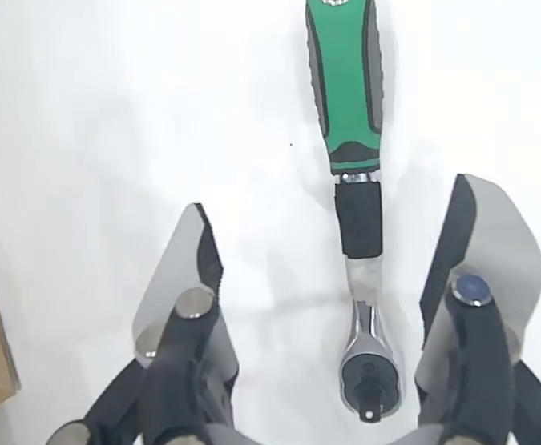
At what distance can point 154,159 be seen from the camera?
21.2cm

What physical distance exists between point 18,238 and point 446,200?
24.4cm

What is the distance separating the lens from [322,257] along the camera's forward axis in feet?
0.631

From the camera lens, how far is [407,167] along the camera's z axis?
0.168 meters

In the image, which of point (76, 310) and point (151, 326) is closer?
point (151, 326)

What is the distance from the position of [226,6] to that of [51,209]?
151 millimetres

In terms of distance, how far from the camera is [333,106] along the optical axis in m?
0.148

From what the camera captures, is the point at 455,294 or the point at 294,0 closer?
the point at 455,294

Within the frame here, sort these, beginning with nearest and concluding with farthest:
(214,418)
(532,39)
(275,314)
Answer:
(214,418) → (532,39) → (275,314)

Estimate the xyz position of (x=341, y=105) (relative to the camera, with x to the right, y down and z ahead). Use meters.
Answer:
(0.026, -0.043, 0.147)

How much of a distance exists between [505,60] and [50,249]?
10.27 inches

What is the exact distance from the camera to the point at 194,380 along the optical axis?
0.244 ft

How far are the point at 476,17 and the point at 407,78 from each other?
39 mm

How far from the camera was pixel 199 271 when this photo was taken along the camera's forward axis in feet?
0.326

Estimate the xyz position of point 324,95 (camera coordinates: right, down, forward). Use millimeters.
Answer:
(19, -47, 148)

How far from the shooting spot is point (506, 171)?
0.153m

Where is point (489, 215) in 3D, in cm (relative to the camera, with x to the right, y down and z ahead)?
(5.3, 0.0, 8.9)

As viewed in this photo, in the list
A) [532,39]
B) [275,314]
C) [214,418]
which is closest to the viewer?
[214,418]

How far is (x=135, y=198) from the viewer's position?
8.72 inches

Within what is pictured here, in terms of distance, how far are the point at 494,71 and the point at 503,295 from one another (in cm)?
11.2

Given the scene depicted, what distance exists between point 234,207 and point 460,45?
131 mm

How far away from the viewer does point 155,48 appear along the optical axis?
19.7 centimetres

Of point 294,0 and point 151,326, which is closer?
point 151,326
